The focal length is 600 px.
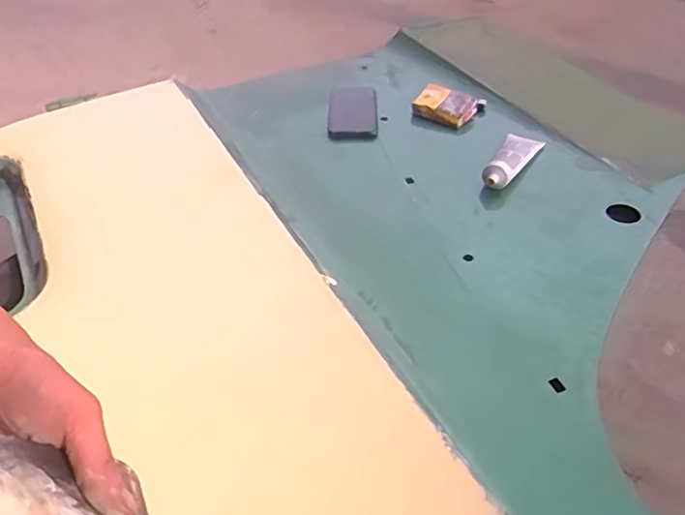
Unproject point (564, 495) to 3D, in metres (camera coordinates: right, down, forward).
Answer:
(0.205, 0.219, 0.550)

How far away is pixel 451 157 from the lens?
2.788 feet

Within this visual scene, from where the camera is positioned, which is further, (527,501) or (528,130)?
(528,130)

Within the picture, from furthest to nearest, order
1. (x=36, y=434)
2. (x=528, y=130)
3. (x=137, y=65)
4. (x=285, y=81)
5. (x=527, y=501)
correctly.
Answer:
1. (x=137, y=65)
2. (x=285, y=81)
3. (x=528, y=130)
4. (x=527, y=501)
5. (x=36, y=434)

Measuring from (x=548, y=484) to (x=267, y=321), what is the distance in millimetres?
317

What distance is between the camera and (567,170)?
828mm

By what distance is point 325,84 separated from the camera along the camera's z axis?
1.031m

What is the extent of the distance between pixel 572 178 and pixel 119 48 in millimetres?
1406

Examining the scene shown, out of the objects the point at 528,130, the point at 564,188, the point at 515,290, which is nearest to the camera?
the point at 515,290

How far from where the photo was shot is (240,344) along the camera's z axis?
2.057 feet

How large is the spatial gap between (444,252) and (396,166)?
0.190 m

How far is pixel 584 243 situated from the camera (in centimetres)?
70.6

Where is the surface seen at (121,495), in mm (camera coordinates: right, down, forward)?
(-114, 123, 308)

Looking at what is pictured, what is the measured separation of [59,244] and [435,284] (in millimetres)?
446

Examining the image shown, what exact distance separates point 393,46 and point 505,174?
485mm

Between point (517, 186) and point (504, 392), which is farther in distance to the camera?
point (517, 186)

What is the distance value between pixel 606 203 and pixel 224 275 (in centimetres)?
48.2

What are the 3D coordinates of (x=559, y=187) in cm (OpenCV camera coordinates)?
(29.6, -9.5, 81.1)

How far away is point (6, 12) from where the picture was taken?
1.816 metres

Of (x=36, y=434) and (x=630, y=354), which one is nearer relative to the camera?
(x=36, y=434)

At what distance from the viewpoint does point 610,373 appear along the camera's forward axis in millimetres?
944

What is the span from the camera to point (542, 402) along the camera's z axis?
21.83 inches

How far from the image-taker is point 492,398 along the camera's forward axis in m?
0.590
